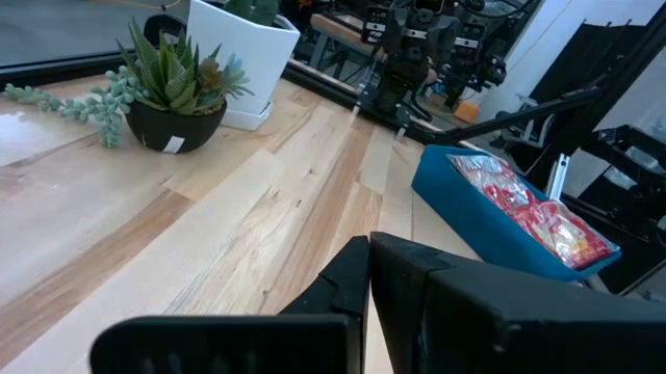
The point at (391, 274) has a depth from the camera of 7.4 centimetres.
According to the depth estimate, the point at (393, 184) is 52.2 centimetres from the camera.
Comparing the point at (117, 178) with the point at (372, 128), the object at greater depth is the point at (372, 128).
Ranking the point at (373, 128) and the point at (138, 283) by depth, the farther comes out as the point at (373, 128).
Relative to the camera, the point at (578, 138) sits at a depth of 69.7 centimetres.
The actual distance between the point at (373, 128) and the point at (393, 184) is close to 23.9 centimetres.
